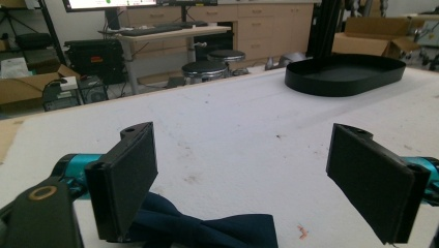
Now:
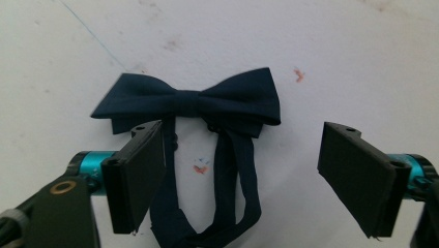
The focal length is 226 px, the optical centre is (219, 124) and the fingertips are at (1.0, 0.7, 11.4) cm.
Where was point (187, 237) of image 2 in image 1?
out of view
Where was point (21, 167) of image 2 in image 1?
out of view
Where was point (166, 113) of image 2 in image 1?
[165, 233]
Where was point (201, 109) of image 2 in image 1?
[199, 237]
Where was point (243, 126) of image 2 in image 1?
out of view
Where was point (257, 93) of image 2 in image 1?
[256, 236]
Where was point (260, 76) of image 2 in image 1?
[262, 221]
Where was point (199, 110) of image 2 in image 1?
[196, 238]
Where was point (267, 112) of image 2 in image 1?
out of view
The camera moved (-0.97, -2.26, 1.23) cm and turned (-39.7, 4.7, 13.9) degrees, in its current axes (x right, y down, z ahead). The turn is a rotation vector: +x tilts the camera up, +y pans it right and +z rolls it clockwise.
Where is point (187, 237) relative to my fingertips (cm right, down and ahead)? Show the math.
Match in image 1: out of view, so can't triangulate
Estimated depth ≈ 13.0 cm
Right of the camera = (x - centre x) · depth / focal length = (187 - 219) · 13.0 / 226 = -1.8 cm
Down from the camera = (y - centre y) · depth / focal length = (237 - 124) · 13.0 / 226 = 6.5 cm
From the fingertips = (right, down, depth) - fingertips = (-1.8, 6.5, 13.0) - (1.0, 0.7, 11.4) = (-2.8, 5.8, 1.6) cm
Would the fingertips close on that exact spot? no
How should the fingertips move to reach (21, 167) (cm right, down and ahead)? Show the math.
Match in image 1: out of view, so can't triangulate
Estimated depth ≈ 16.9 cm
Right of the camera ≈ -15.0 cm
Down from the camera ≈ 3.3 cm
From the fingertips = (right, down, depth) - fingertips = (-15.0, 3.3, 16.9) - (1.0, 0.7, 11.4) = (-16.0, 2.6, 5.5) cm
Would the fingertips close on that exact spot? no
